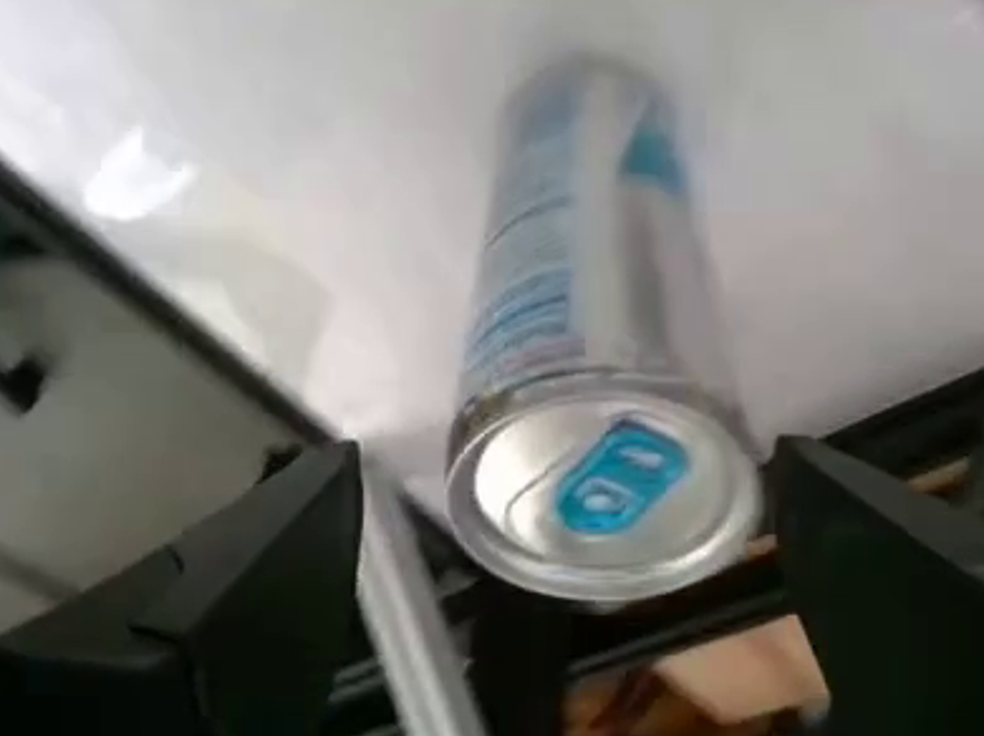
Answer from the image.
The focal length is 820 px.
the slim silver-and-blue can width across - 0.049 meters
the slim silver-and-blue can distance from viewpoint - 0.139 meters
